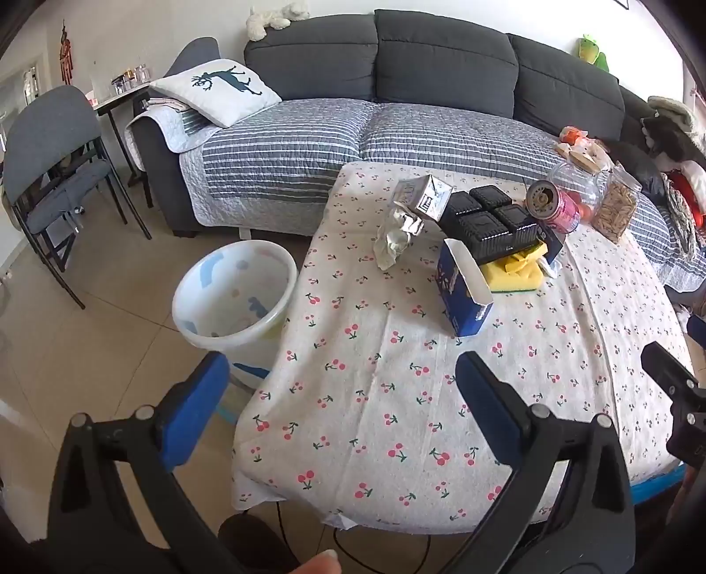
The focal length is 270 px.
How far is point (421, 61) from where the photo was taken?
0.743 m

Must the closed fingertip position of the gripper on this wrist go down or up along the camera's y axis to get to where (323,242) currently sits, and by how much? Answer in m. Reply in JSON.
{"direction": "up", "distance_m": 0.085}

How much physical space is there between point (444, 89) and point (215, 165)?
0.838m

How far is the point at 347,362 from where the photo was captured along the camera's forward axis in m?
0.245

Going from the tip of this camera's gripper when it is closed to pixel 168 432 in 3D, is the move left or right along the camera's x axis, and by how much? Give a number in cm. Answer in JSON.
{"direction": "left", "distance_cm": 5.0}

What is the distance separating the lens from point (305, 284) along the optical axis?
32.4 centimetres

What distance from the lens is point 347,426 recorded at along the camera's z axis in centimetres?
20.1

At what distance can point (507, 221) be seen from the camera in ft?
0.871

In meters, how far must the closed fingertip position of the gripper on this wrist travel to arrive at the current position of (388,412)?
0.118

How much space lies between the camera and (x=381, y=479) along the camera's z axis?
0.166 m

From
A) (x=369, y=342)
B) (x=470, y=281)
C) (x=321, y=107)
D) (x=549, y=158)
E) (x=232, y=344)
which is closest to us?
(x=470, y=281)

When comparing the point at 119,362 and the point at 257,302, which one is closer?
the point at 257,302

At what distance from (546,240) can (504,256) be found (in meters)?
0.101

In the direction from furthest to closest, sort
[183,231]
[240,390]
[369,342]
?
[183,231], [240,390], [369,342]

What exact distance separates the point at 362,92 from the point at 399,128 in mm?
446

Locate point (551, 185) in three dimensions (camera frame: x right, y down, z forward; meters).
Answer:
(0.235, -0.104, 0.224)

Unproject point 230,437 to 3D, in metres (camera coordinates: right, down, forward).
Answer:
(-0.236, 0.336, 0.467)

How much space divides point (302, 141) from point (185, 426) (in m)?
0.639

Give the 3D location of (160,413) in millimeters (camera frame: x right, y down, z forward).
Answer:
(-56, 42, 62)

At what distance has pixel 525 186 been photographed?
1.569ft

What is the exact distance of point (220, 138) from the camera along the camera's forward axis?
0.630 metres

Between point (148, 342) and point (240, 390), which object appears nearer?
point (240, 390)

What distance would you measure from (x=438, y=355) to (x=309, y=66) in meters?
1.094

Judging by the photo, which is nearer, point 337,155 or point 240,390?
point 240,390

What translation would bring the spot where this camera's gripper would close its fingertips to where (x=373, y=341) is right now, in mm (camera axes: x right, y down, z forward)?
(31, 28, 128)

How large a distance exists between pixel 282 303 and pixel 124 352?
67.3cm

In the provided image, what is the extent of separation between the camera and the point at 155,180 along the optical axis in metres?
0.755
